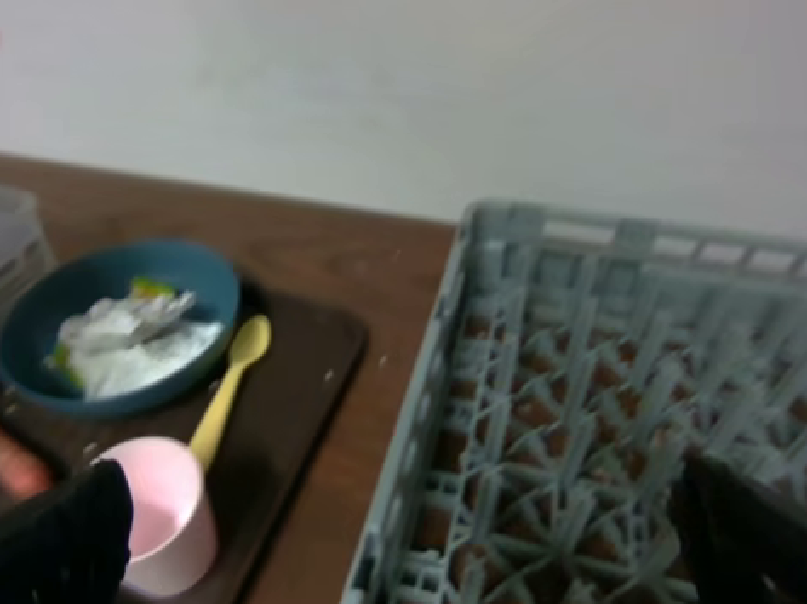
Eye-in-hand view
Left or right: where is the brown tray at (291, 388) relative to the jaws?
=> left
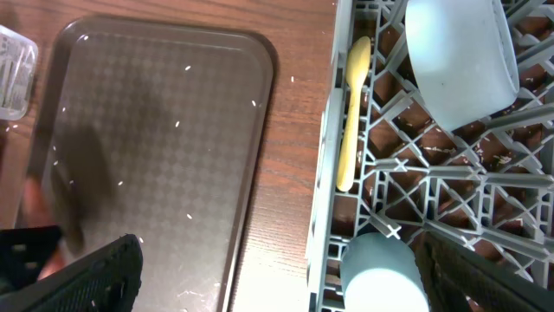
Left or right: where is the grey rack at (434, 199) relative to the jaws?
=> right
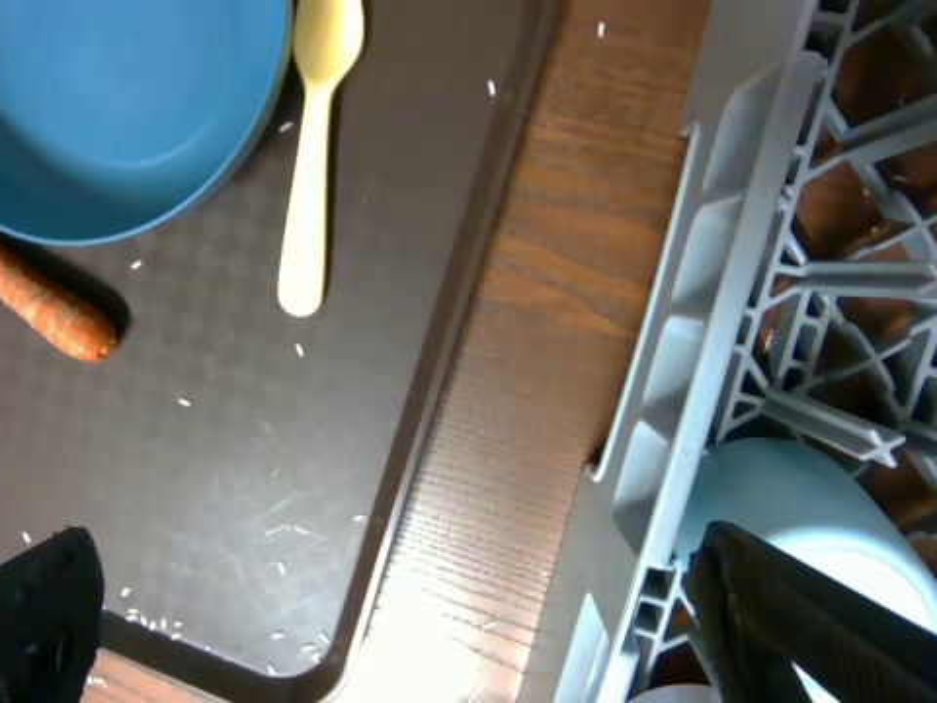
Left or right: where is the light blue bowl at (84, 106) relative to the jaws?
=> left
